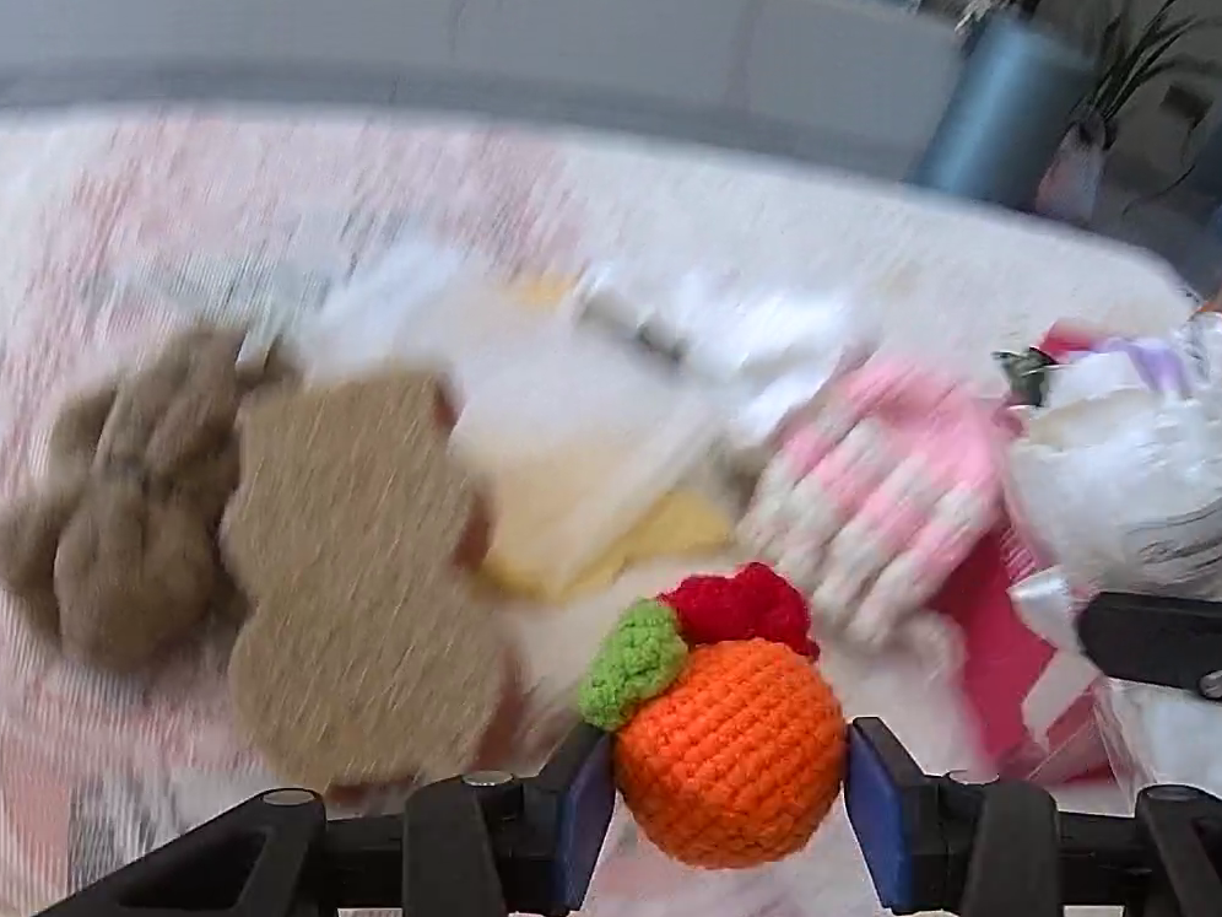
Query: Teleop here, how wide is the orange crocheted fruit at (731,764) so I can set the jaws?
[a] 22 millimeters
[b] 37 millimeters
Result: b
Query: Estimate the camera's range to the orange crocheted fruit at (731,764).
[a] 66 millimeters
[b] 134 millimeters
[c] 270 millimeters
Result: b
